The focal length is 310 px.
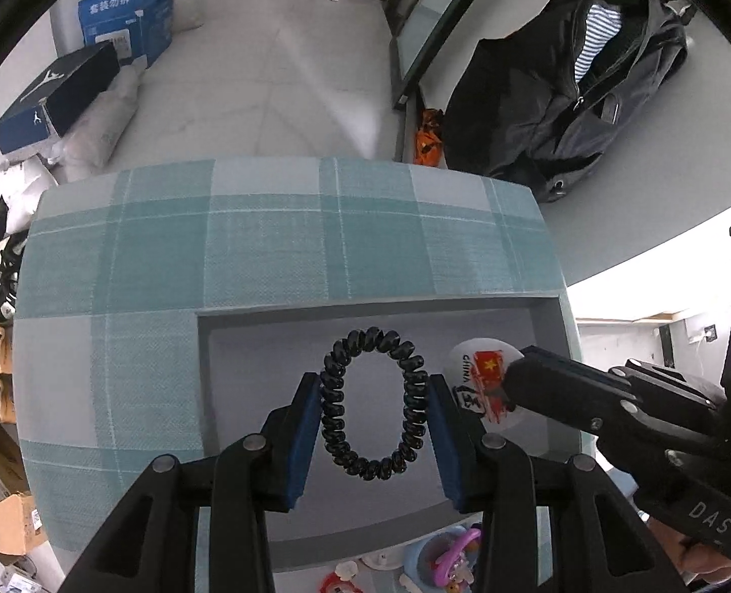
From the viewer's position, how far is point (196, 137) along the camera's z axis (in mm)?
648

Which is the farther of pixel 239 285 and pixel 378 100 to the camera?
pixel 378 100

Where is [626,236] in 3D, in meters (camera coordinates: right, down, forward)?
(0.353, -0.086, 0.307)

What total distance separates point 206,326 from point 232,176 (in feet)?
0.388

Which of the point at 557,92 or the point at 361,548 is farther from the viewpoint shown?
the point at 557,92

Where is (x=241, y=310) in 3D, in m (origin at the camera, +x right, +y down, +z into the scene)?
(-0.042, 0.004, 0.100)

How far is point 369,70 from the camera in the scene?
3.132 feet

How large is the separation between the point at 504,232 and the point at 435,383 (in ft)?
0.612

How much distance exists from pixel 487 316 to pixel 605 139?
0.341m

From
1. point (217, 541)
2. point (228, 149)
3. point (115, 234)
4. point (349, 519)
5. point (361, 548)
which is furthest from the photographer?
point (228, 149)

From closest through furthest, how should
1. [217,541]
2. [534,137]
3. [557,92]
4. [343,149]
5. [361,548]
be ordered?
[217,541], [361,548], [557,92], [534,137], [343,149]

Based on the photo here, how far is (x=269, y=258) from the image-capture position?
17.1cm

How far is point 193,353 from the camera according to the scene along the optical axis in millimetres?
142

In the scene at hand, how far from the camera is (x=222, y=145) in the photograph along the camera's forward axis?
66.5cm

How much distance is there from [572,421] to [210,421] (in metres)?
0.128

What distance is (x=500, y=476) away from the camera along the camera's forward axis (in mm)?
59

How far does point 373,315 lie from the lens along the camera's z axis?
0.448 ft

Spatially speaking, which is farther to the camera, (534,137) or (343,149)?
(343,149)

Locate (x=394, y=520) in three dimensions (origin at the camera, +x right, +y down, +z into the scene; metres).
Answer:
(0.013, 0.101, 0.113)

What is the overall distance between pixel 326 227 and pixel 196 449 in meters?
0.148

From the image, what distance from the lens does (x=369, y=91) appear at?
904 millimetres

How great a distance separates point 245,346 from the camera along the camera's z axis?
128 mm

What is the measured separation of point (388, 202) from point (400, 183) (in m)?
0.023
